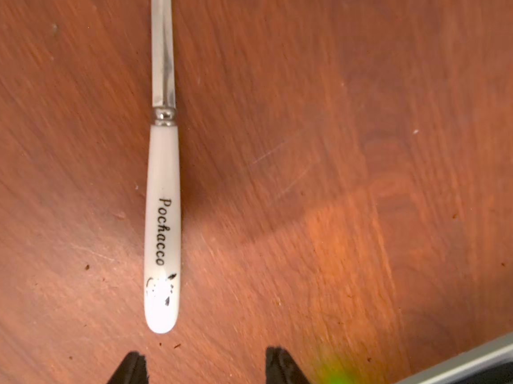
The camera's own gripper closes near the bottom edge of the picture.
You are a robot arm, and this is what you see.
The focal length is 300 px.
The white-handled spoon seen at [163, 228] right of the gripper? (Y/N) N
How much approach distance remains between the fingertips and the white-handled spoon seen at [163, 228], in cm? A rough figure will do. 3 cm
